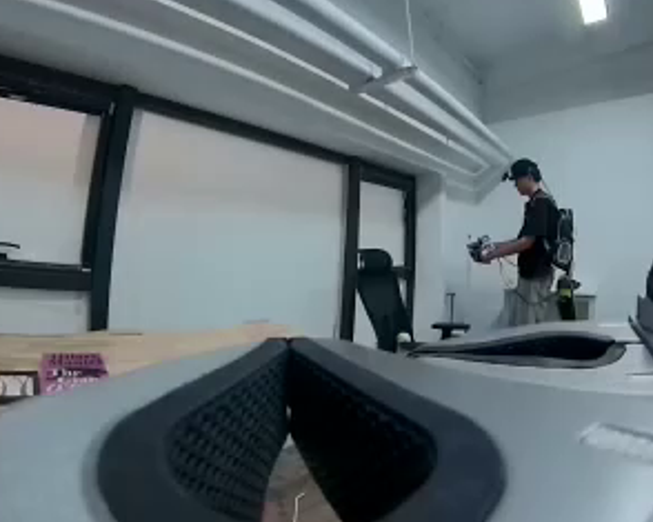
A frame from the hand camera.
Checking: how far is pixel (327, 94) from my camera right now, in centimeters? 179
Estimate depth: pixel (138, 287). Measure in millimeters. 1482
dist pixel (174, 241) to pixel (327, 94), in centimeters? 120
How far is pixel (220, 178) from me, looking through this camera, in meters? 1.75
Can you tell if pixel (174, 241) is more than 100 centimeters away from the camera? Yes.
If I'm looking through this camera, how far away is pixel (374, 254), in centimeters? 225
